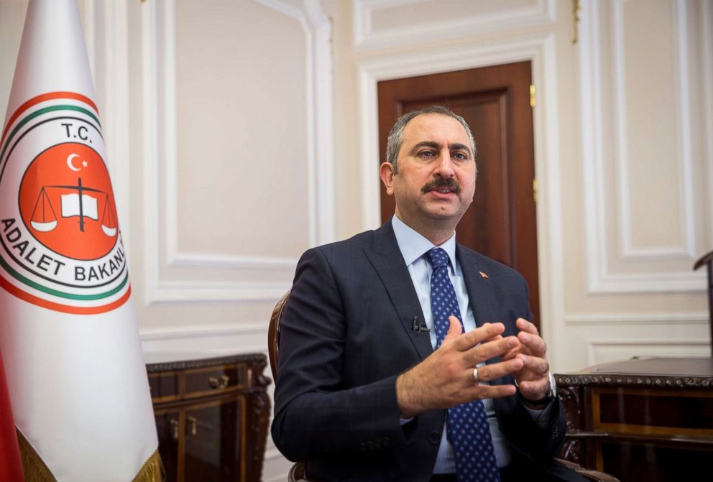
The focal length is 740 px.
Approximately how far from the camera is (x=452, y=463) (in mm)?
1565

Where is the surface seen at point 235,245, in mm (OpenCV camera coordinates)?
(-630, 22, 3838)

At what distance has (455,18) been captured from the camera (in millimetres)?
4379

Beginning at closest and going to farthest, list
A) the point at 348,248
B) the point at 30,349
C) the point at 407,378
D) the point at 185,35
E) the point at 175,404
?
the point at 407,378 → the point at 348,248 → the point at 30,349 → the point at 175,404 → the point at 185,35

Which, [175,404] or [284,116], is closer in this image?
[175,404]

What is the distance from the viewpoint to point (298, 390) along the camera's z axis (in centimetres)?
149

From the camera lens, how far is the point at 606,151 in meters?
3.97

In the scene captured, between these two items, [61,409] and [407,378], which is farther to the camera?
[61,409]

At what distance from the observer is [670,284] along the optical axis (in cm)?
376

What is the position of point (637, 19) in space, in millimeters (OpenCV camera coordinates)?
(1492, -1174, 3910)

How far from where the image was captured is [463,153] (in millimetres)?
1841

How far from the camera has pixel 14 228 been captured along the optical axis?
211 cm

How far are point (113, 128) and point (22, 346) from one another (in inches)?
52.9

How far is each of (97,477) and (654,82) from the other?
3265mm

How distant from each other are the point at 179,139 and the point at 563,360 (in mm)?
2323

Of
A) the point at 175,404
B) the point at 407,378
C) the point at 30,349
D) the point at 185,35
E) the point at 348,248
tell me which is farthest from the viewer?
the point at 185,35

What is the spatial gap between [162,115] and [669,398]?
8.24 feet

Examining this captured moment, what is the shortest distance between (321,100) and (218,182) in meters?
1.09

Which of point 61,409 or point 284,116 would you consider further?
point 284,116

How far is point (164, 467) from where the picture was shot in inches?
102

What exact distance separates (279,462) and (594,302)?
1916 mm

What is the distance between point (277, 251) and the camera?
13.6 ft

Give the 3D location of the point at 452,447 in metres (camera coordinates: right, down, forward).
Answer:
(0.20, 0.44, 1.56)
